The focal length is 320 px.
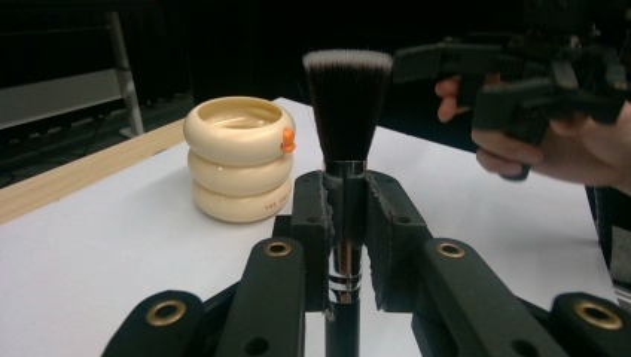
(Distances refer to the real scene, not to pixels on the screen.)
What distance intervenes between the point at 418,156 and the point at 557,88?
0.995 feet

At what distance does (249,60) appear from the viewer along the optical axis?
1405mm

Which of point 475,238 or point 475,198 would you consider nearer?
point 475,238

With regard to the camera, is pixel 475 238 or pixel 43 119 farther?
pixel 43 119

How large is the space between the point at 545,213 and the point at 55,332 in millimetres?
484

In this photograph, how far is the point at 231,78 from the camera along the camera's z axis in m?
1.49

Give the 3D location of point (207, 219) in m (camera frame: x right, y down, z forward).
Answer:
(-0.105, 0.041, 0.318)

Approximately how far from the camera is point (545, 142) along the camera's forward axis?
0.27 m

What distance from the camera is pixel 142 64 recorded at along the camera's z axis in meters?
1.98

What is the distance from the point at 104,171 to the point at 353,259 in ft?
1.38

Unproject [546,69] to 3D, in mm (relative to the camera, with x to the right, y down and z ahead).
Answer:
(146, -68, 200)

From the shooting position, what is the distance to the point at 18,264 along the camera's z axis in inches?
10.02

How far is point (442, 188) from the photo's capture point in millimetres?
406

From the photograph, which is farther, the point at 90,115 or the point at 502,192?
the point at 90,115

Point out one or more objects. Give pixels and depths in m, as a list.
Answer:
- makeup brush (346,112): 0.082 m
- cream ringed holder (240,156): 0.269 m

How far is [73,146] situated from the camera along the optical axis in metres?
1.64

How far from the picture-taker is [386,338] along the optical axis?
0.759ft

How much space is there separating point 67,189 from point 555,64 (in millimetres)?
476
